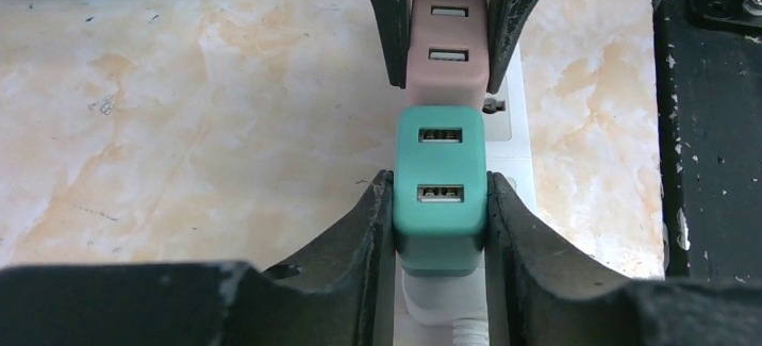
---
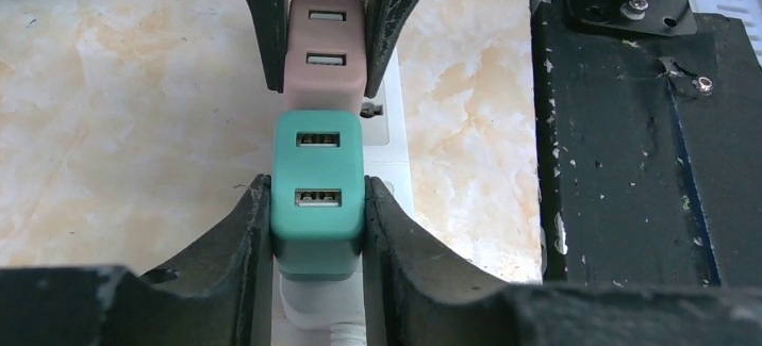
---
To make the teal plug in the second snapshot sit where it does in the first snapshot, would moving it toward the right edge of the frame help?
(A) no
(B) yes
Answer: B
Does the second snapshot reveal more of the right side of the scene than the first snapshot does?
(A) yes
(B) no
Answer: A
